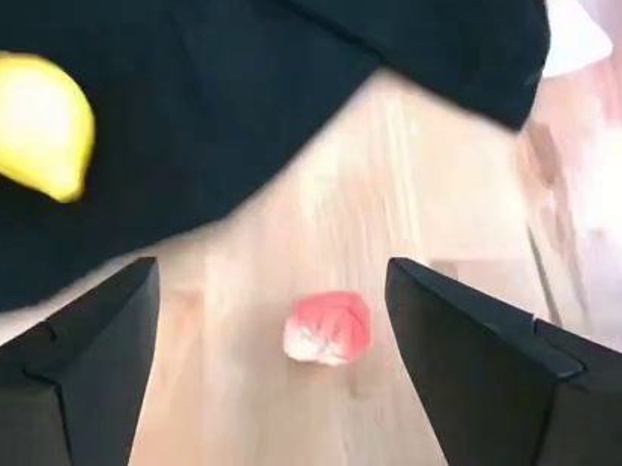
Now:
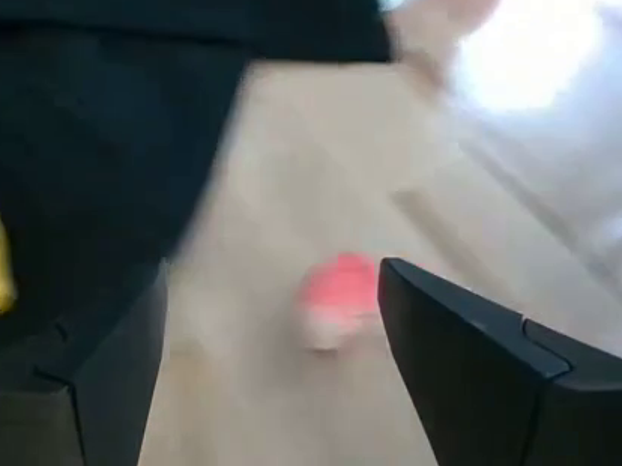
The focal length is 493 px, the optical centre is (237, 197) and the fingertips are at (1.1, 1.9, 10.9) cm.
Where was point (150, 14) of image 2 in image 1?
out of view
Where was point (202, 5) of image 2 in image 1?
out of view
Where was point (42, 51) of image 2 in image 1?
out of view
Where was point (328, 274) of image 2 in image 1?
[324, 306]
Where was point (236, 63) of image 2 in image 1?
[364, 69]
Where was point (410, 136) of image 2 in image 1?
[484, 212]
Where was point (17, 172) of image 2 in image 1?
[123, 89]
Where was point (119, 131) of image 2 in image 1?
[224, 92]
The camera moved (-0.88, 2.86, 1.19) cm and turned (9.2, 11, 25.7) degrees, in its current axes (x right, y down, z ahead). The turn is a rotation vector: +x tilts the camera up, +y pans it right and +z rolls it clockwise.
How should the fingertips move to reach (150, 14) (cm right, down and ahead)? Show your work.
Match in image 1: out of view, so can't triangulate
Depth ≈ 21.7 cm
Right of the camera = (x − centre x) × depth ÷ focal length = (150 − 237) × 21.7 ÷ 493 = -3.8 cm
Down from the camera = (y − centre y) × depth ÷ focal length = (14 − 197) × 21.7 ÷ 493 = -8.1 cm
Offset = (right, down, depth) − fingertips = (-3.8, -8.1, 21.7) − (1.1, 1.9, 10.9) = (-4.9, -10.0, 10.8) cm
Would the fingertips close on that exact spot? no
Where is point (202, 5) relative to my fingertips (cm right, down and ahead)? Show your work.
Match in image 1: out of view, so can't triangulate
Depth ≈ 22.5 cm
Right of the camera = (x − centre x) × depth ÷ focal length = (202 − 237) × 22.5 ÷ 493 = -1.6 cm
Down from the camera = (y − centre y) × depth ÷ focal length = (5 − 197) × 22.5 ÷ 493 = -8.8 cm
Offset = (right, down, depth) − fingertips = (-1.6, -8.8, 22.5) − (1.1, 1.9, 10.9) = (-2.7, -10.7, 11.6) cm
Would the fingertips close on that exact spot? no
